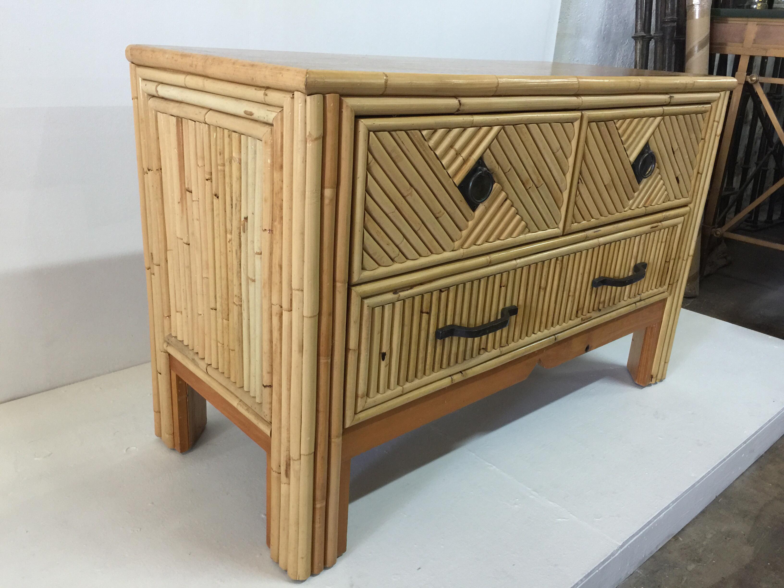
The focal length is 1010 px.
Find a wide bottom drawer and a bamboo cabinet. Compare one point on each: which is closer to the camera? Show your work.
Wide bottom drawer: pixel (494, 314), depth: about 204.8 cm
Bamboo cabinet: pixel (399, 243), depth: about 178.5 cm
Comparison: 178.5 < 204.8
Closer to the camera: bamboo cabinet
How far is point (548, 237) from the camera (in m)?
2.083
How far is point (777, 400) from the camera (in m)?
2.630
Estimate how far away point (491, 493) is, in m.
2.144
